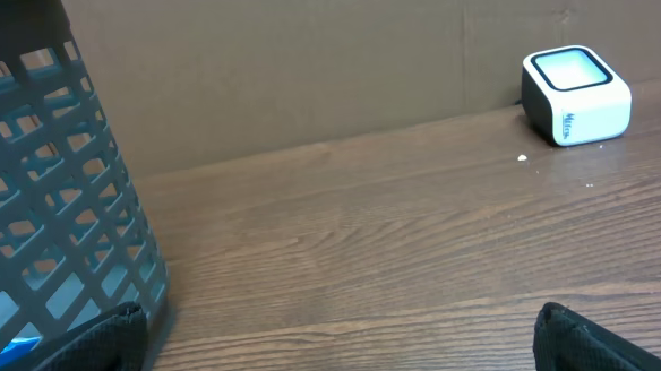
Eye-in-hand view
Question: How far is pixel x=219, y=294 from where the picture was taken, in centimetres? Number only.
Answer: 35.8

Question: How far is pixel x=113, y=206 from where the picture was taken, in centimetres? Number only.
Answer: 25.8

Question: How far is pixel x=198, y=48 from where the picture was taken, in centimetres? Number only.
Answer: 57.3

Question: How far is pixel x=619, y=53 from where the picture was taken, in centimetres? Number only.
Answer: 54.9

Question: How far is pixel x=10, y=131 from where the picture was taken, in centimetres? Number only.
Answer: 19.7

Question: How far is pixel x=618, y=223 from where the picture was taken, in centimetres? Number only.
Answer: 32.4

